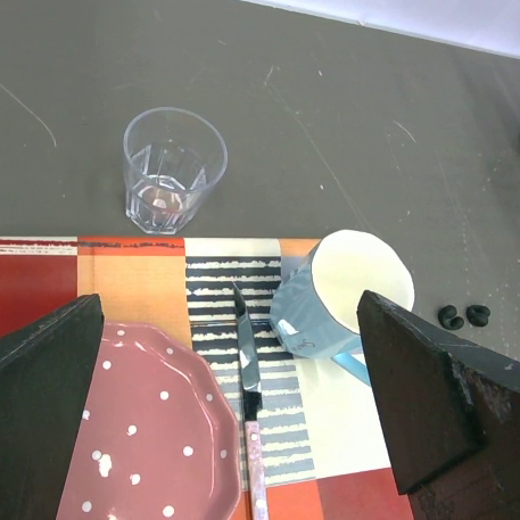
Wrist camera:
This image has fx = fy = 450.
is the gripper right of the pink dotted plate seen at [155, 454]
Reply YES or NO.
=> YES.
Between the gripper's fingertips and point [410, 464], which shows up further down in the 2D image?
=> Point [410, 464].
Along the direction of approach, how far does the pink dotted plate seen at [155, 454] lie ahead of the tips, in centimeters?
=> 1.0 centimeters.
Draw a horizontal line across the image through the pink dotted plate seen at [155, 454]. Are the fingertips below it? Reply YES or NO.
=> NO.
